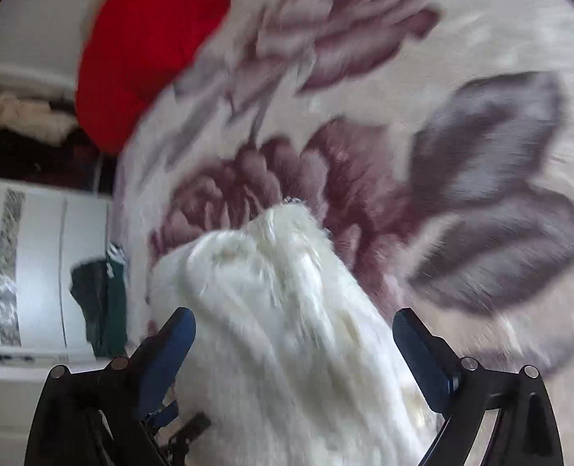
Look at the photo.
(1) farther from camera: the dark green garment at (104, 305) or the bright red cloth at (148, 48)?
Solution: dark green garment
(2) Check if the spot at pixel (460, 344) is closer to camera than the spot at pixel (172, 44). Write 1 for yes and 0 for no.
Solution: 1
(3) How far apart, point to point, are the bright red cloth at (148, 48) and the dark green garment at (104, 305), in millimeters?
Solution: 766
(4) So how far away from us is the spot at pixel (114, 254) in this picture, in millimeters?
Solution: 662
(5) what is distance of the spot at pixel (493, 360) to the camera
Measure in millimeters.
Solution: 155
